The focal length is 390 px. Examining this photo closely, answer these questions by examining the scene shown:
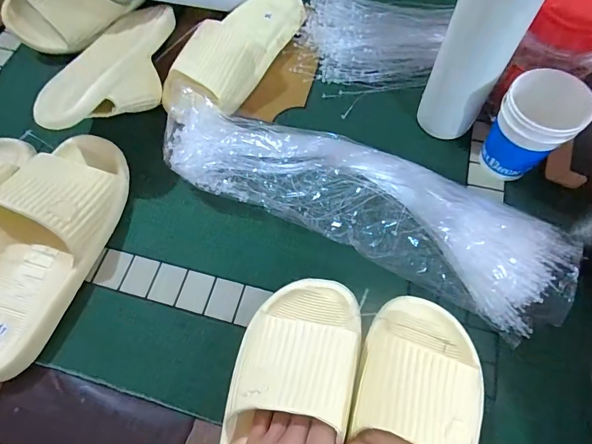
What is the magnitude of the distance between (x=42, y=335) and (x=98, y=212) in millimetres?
127

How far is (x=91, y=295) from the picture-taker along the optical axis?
388 mm

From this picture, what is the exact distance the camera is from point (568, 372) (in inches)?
13.70

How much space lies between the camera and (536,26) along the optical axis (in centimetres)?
36.6

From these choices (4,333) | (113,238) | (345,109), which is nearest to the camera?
(4,333)

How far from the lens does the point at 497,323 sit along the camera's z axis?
35.3 centimetres

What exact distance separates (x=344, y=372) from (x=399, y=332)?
0.076 m

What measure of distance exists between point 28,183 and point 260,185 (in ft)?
0.768

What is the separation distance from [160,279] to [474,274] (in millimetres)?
308

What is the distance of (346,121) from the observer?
475 millimetres

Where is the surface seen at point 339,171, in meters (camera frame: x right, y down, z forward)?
(0.047, -0.055, 0.421)

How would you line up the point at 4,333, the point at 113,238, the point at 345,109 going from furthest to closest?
the point at 345,109, the point at 113,238, the point at 4,333

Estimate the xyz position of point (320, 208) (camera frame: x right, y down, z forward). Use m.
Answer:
(0.026, -0.015, 0.412)

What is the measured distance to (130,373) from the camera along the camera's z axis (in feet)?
1.172

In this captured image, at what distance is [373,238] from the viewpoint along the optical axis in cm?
39.7

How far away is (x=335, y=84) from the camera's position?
1.637 ft

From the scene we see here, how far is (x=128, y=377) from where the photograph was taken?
0.356 m

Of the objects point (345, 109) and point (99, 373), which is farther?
point (345, 109)

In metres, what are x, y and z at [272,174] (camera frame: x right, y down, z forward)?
(-0.026, -0.051, 0.417)

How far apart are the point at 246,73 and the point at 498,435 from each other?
0.456m

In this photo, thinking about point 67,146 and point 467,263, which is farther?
point 67,146

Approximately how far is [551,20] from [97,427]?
55.4 cm
